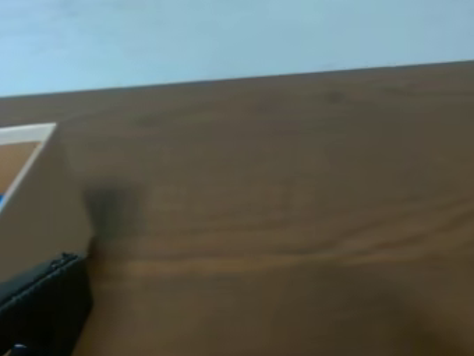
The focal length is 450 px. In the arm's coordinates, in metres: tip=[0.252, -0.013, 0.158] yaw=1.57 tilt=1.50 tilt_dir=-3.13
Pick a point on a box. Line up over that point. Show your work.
Box: at (11, 158)
Where the gripper would land: below the image
Gap right in the image ≈ -0.213 m
Gap up in the image ≈ 0.200 m
Image right, in the arm's axes = (cos(yaw), sin(yaw)) = (cos(1.57), sin(1.57)) = (0.001, 1.000)
Image up, in the arm's axes = (-sin(yaw), cos(yaw)) = (-1.000, 0.001)
Move = gap right * image right + gap up * image up = -0.213 * (0.001, 1.000) + 0.200 * (-1.000, 0.001) = (-0.200, -0.213) m
Target = tip + move = (0.252, -0.013) + (-0.200, -0.213) = (0.052, -0.226) m
Distance to move = sqrt((-0.200)^2 + (-0.213)^2) = 0.292 m
Lined up before moving (within 0.02 m)? 0.292 >= 0.02, so no
